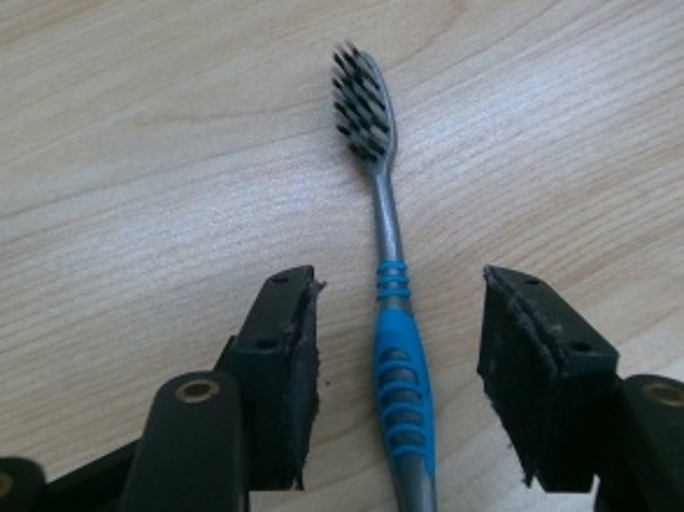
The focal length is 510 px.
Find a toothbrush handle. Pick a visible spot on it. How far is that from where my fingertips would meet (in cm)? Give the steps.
Where the fingertips would meet: at (394, 313), depth ≈ 11.4 cm
Toothbrush handle: at (403, 396), depth ≈ 11.6 cm
Ahead = object depth - fingertip depth = 11.6 - 11.4 = 0.2 cm
Right of the fingertips ≈ 0.2 cm
Down from the fingertips ≈ 1.9 cm
Distance = √(ahead² + right² + down²) = √(0.2² + 0.2² + 1.9²) = 1.9 cm
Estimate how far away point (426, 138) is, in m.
0.137
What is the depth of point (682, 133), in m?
0.136
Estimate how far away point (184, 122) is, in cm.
13.8
